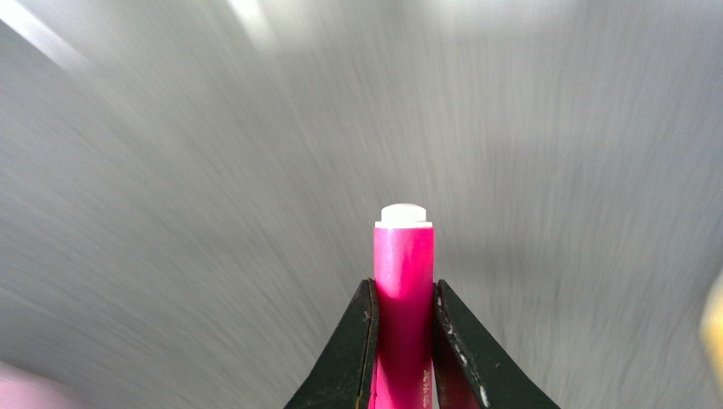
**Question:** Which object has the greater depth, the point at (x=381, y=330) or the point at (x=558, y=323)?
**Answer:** The point at (x=558, y=323)

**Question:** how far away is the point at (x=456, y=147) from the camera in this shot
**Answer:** 22.0 centimeters

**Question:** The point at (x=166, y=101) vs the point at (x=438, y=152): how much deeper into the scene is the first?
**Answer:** 4.7 centimeters

